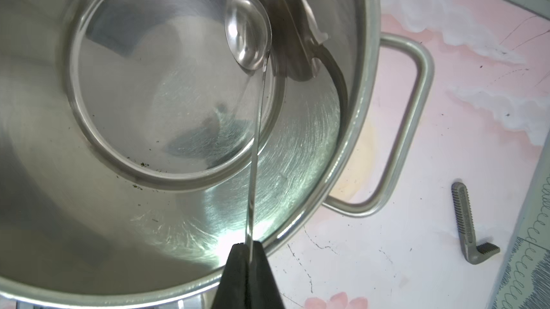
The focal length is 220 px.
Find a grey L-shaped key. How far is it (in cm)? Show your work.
Position in the image: (466, 219)
Opposite edges: (452, 198), (486, 260)
Span in pixels = √((486 − 452)² + (260 − 198)²) = 71 px
True span ≈ 10.3 cm
Distance = focal length × true span ÷ span in pixels = 220 × 10.3 ÷ 71 = 31.9 cm
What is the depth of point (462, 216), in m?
0.319
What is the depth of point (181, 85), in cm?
26.7
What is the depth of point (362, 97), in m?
0.116
